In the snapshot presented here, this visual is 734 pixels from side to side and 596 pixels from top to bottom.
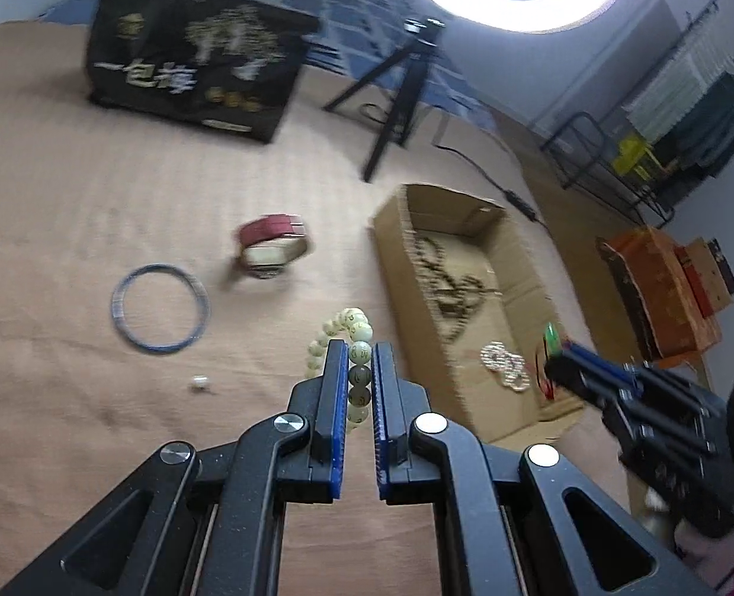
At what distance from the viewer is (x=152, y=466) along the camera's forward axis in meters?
0.064

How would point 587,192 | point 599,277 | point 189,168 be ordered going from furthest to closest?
point 587,192 → point 599,277 → point 189,168

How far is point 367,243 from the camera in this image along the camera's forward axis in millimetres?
365

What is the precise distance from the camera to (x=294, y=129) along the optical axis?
1.307 feet

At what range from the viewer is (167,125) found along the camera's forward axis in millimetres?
309

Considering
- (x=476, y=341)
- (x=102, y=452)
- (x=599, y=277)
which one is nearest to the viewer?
(x=102, y=452)

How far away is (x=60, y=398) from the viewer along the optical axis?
172 mm

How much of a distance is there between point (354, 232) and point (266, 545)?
331 millimetres

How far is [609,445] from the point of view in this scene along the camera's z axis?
0.416 meters

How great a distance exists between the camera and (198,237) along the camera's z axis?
27.8cm

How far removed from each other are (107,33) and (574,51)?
7.333ft

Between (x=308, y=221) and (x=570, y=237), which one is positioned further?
(x=570, y=237)

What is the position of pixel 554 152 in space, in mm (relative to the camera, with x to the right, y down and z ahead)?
(1200, -891, 1962)

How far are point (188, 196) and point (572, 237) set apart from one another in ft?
5.407

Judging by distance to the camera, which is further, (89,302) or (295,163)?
(295,163)

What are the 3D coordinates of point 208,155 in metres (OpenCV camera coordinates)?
(-0.158, -0.139, 0.318)

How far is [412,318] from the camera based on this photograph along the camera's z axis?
30.4 centimetres

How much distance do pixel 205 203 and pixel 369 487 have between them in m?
0.274

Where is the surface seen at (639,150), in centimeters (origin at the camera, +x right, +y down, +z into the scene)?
(169.4, -84.5, 164.2)

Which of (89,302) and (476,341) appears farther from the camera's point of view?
(476,341)

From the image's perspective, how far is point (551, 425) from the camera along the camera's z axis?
0.329 meters

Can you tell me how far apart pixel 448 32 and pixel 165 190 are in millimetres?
1757

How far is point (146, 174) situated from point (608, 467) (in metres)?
0.664
